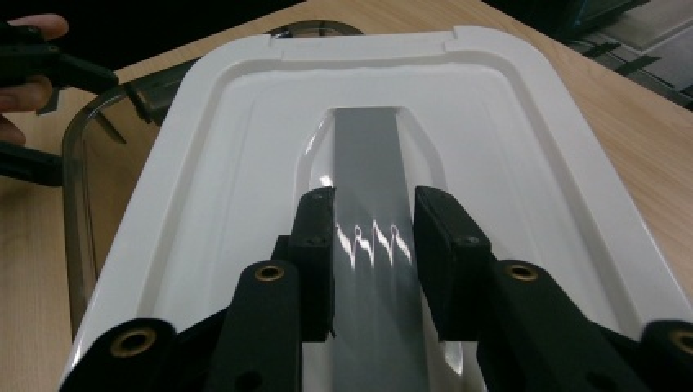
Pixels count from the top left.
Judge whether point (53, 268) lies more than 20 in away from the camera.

No.

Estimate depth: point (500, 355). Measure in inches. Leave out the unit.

2.6

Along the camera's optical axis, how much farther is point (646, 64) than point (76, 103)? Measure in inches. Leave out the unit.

35.9

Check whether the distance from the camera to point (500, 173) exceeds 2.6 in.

Yes.

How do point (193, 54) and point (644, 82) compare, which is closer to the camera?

point (193, 54)

